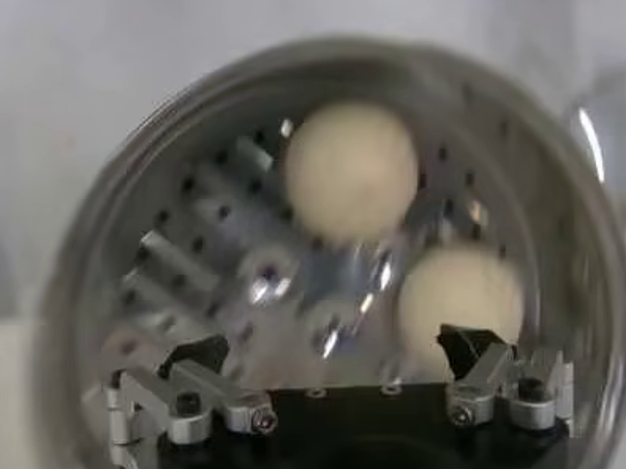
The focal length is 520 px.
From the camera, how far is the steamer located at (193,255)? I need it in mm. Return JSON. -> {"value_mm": 295}
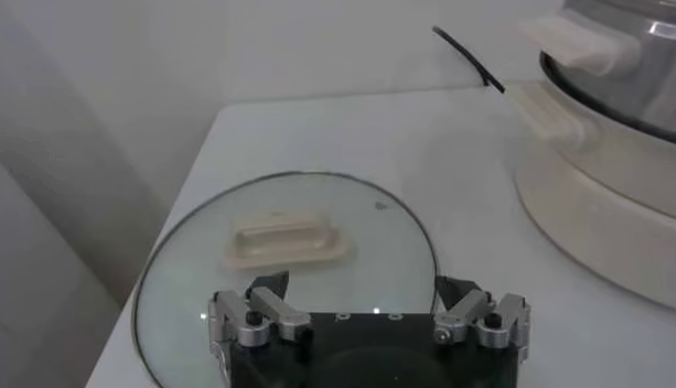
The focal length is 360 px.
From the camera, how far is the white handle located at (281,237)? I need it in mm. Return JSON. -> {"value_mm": 316}
